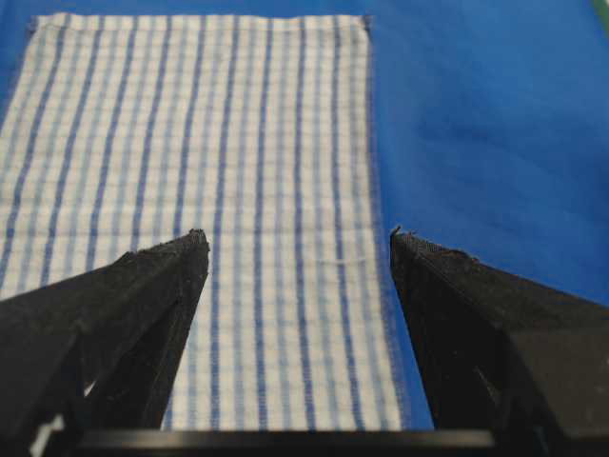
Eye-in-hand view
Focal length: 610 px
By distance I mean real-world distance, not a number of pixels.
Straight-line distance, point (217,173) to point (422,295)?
Approx. 284mm
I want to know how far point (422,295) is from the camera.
Approx. 138mm
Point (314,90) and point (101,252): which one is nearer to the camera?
Point (101,252)
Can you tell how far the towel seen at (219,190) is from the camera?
Approx. 401mm
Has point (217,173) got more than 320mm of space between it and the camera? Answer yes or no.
Yes
